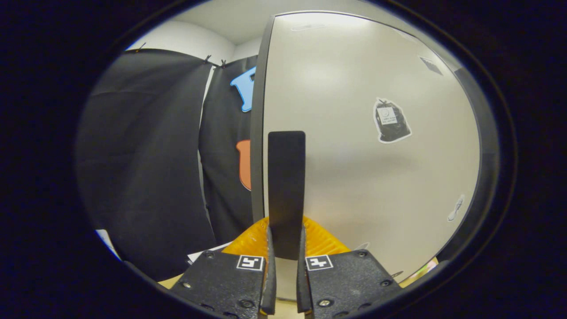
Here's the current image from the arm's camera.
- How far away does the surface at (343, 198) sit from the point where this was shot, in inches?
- 5.1 in
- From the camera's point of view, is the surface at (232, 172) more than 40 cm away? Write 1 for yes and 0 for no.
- 1
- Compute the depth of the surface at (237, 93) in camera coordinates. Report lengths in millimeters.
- 616 mm
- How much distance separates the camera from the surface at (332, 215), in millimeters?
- 132 mm
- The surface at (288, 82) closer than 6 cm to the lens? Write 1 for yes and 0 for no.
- 0
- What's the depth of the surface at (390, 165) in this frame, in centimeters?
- 11.1 cm
